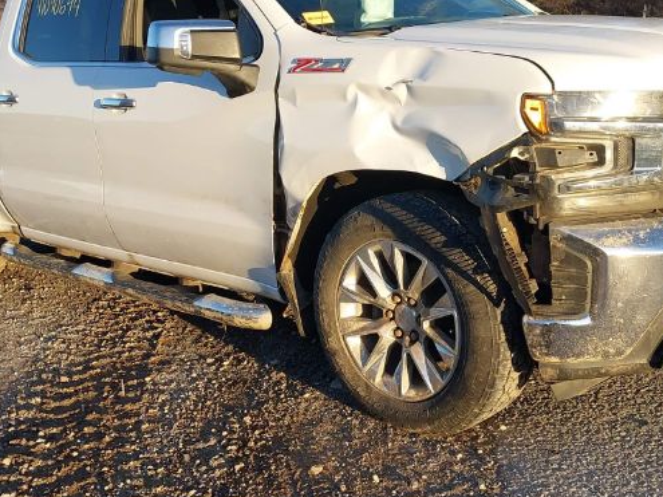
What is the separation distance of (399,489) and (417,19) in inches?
79.1

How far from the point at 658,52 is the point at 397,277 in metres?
1.21

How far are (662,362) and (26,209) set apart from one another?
367 centimetres

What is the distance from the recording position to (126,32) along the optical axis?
4.41m

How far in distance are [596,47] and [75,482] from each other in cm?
241

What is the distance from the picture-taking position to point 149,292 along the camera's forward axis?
4.35 metres

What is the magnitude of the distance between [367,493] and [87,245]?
2464 mm

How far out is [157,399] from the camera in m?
4.00

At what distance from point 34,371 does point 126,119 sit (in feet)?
4.34

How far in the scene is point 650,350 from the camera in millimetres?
2961

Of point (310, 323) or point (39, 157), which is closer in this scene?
point (310, 323)

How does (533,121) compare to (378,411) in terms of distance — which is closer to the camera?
(533,121)

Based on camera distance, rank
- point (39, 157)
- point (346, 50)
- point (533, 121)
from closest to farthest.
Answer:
point (533, 121)
point (346, 50)
point (39, 157)

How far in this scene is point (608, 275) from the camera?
2.77 m

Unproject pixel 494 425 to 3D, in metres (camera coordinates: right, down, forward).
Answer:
(0.64, 0.69, 3.50)

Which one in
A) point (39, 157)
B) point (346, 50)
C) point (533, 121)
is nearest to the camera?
point (533, 121)

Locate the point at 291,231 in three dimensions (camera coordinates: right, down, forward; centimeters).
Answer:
(-16, -7, 360)

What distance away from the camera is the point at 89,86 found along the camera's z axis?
14.7ft

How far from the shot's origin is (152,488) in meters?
3.25

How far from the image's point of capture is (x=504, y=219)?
2869 millimetres

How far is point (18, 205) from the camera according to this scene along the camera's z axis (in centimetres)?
524

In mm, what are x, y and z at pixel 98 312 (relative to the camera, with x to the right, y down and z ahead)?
(-1369, 375, 5334)

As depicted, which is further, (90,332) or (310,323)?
(90,332)
